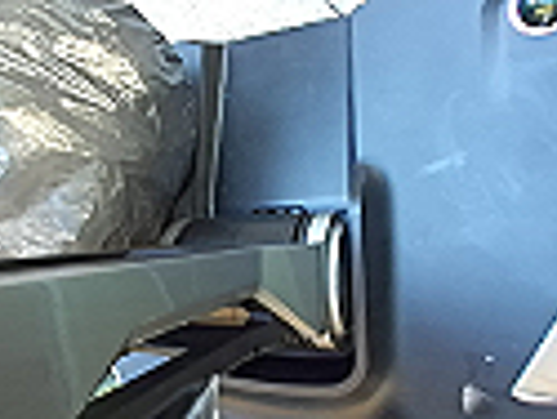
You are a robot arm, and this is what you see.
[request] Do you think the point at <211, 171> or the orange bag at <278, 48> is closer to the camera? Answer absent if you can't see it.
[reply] absent
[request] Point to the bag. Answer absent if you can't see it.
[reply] <55, 135>
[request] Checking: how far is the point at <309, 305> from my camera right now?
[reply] Close to 30.2 cm.
